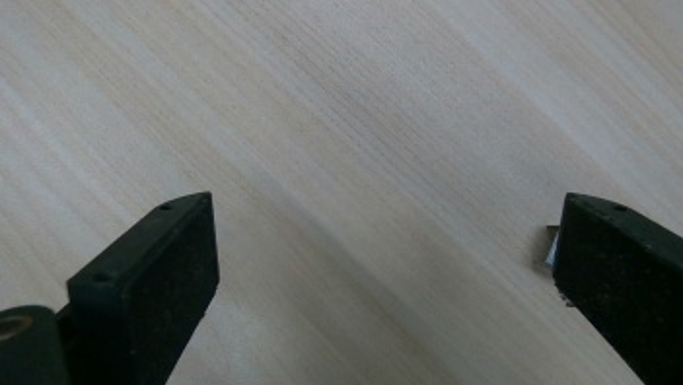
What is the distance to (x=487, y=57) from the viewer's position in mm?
135

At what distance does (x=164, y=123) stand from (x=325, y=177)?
5.2 centimetres

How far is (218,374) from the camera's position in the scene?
0.411 feet

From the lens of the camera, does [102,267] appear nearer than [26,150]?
Yes

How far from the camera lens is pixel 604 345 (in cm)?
12.9

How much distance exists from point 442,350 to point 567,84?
94 millimetres

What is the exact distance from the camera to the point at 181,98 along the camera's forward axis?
131 mm

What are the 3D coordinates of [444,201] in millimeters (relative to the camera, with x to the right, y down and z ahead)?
(32, 3, 131)

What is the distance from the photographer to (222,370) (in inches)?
4.94

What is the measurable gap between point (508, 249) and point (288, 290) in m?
0.069

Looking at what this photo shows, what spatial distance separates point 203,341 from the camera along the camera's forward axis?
0.126 m

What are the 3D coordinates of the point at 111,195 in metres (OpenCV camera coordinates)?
(-0.069, 0.001, 0.128)

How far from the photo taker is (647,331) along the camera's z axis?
0.233 feet

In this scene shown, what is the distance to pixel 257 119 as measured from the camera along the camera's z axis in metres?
0.131

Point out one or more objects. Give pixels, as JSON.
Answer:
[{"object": "small pale scrap", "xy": [551, 245]}]

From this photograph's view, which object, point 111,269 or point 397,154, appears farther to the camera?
point 397,154

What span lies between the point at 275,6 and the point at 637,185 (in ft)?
0.425

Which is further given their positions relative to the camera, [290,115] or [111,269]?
[290,115]
